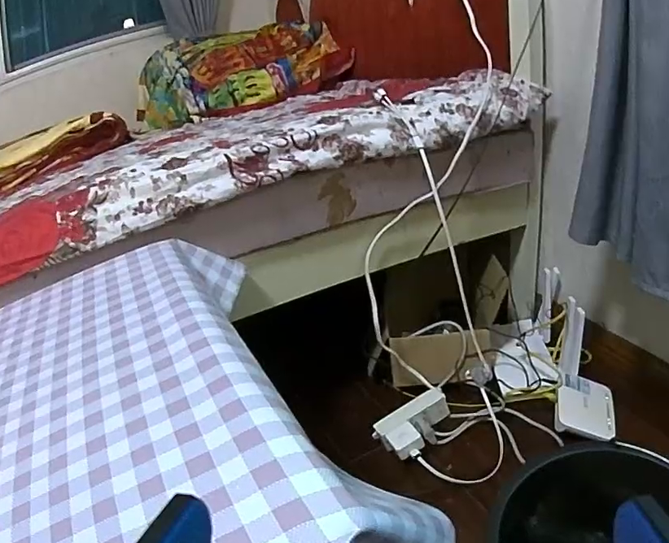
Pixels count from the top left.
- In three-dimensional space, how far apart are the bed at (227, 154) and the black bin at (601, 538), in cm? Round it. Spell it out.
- seventy-one centimetres
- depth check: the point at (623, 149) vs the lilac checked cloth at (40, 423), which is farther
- the point at (623, 149)
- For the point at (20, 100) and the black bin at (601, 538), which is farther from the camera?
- the point at (20, 100)
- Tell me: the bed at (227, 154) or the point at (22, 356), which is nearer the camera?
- the point at (22, 356)
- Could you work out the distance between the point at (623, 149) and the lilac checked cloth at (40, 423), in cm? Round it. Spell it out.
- seventy-seven centimetres
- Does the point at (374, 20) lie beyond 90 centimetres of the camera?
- yes
